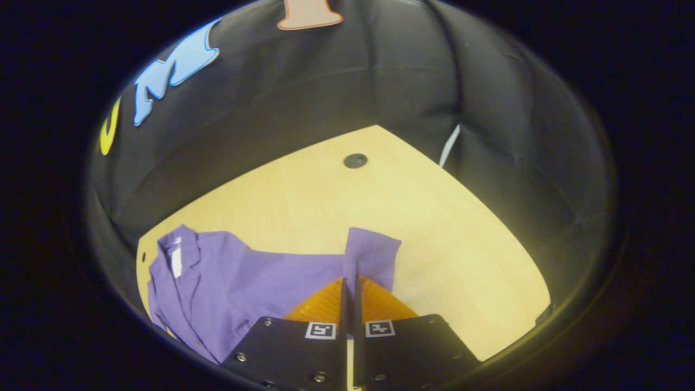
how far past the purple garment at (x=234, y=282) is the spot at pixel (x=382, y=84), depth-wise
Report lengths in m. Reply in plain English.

I'd say 0.126 metres.

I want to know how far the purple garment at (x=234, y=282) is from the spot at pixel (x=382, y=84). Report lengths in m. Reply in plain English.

I'd say 0.589 metres.

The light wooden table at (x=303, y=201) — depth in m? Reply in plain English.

Roughly 0.317 metres.

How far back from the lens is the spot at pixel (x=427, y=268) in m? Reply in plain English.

About 0.204 metres from the camera.

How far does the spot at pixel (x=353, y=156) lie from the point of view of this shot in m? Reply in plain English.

The depth is 0.380 metres.

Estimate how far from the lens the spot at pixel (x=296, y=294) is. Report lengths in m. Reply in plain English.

Roughly 0.209 metres from the viewpoint.

